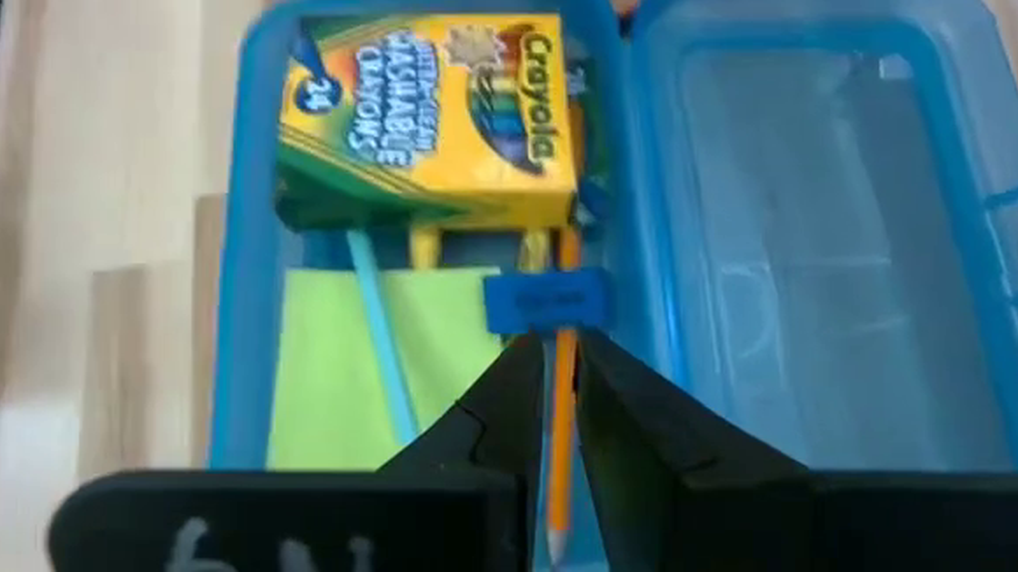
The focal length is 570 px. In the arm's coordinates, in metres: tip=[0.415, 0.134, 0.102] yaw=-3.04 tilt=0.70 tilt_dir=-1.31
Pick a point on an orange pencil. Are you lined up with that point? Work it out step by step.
Orange pencil: pixel (557, 469)
Spot straight below the gripper: (572, 399)
Gap right in the image ≈ -0.006 m
Gap up in the image ≈ -0.023 m
Image right, in the arm's axes = (cos(yaw), sin(yaw)) = (cos(-3.04), sin(-3.04)) = (-0.995, -0.101)
Image up, in the arm's axes = (-sin(yaw), cos(yaw)) = (0.101, -0.995)
Move = gap right × image right + gap up × image up = -0.006 × (-0.995, -0.101) + (-0.023) × (0.101, -0.995) = (0.004, 0.023) m
Goal = tip + move = (0.415, 0.134) + (0.004, 0.023) = (0.419, 0.157) m
Distance to move = √(0.004² + 0.023²) = 0.023 m
Lined up (within 0.02 m)? 0.023 ≥ 0.02, so no
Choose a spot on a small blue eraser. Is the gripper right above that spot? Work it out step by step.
Small blue eraser: pixel (548, 299)
Spot straight below the gripper: (572, 399)
Gap right in the image ≈ -0.007 m
Gap up in the image ≈ 0.031 m
Image right, in the arm's axes = (cos(yaw), sin(yaw)) = (cos(-3.04), sin(-3.04)) = (-0.995, -0.101)
Image up, in the arm's axes = (-sin(yaw), cos(yaw)) = (0.101, -0.995)
Move = gap right × image right + gap up × image up = -0.007 × (-0.995, -0.101) + 0.031 × (0.101, -0.995) = (0.010, -0.030) m
Goal = tip + move = (0.415, 0.134) + (0.010, -0.030) = (0.425, 0.104) m
Distance to move = √(0.010² + (-0.030)²) = 0.032 m
Lined up (within 0.02 m)? 0.032 ≥ 0.02, so no
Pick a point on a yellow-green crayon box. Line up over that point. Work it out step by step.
Yellow-green crayon box: pixel (422, 116)
Spot straight below the gripper: (572, 399)
Gap right in the image ≈ -0.045 m
Gap up in the image ≈ 0.085 m
Image right, in the arm's axes = (cos(yaw), sin(yaw)) = (cos(-3.04), sin(-3.04)) = (-0.995, -0.101)
Image up, in the arm's axes = (-sin(yaw), cos(yaw)) = (0.101, -0.995)
Move = gap right × image right + gap up × image up = -0.045 × (-0.995, -0.101) + 0.085 × (0.101, -0.995) = (0.053, -0.080) m
Goal = tip + move = (0.415, 0.134) + (0.053, -0.080) = (0.468, 0.054) m
Distance to move = √(0.053² + (-0.080)²) = 0.096 m
Already lined up (within 0.02 m)? 0.096 ≥ 0.02, so no
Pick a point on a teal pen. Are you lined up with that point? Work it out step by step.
Teal pen: pixel (379, 353)
Spot straight below the gripper: (572, 399)
Gap right in the image ≈ -0.063 m
Gap up in the image ≈ 0.012 m
Image right, in the arm's axes = (cos(yaw), sin(yaw)) = (cos(-3.04), sin(-3.04)) = (-0.995, -0.101)
Image up, in the arm's axes = (-sin(yaw), cos(yaw)) = (0.101, -0.995)
Move = gap right × image right + gap up × image up = -0.063 × (-0.995, -0.101) + 0.012 × (0.101, -0.995) = (0.064, -0.006) m
Goal = tip + move = (0.415, 0.134) + (0.064, -0.006) = (0.479, 0.128) m
Distance to move = √(0.064² + (-0.006)²) = 0.064 m
Lined up (within 0.02 m)? 0.064 ≥ 0.02, so no
